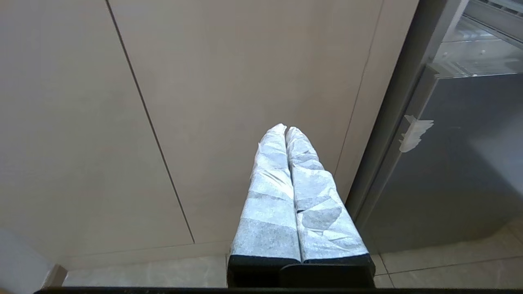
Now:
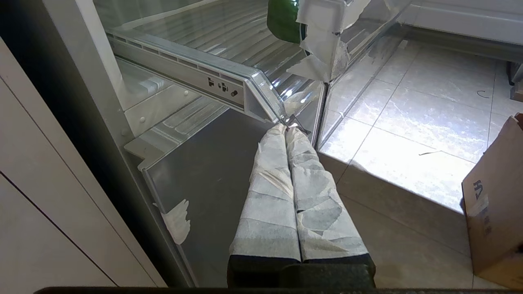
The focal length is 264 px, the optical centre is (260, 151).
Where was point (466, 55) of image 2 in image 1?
out of view
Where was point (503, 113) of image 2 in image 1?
out of view
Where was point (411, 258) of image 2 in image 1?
[490, 276]
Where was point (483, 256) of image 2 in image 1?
out of view
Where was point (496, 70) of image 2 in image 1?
out of view
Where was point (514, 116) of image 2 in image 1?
out of view
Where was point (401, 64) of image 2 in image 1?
out of view
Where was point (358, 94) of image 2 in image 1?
hidden
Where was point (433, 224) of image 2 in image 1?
out of view
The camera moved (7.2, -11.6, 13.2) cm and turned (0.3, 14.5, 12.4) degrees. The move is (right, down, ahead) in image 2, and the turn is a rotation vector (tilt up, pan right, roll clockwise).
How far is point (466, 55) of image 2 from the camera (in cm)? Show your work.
Match in image 1: out of view, so can't triangulate
Depth by eye ≈ 225.0 cm
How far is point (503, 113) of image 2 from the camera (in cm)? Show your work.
Match in image 1: out of view, so can't triangulate
Depth by eye ≈ 164.5 cm
